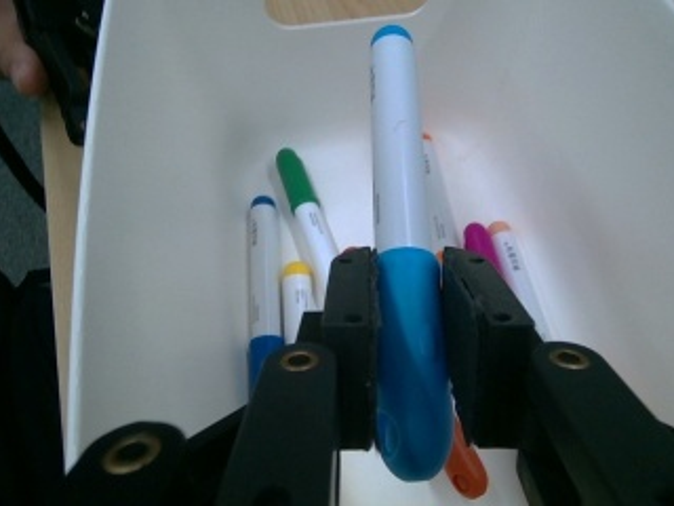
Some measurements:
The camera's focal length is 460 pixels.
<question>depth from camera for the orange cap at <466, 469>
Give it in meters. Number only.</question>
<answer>0.189</answer>
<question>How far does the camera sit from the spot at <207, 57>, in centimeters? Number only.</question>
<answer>22.7</answer>
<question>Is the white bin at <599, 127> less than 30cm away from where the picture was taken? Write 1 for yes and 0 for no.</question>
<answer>1</answer>
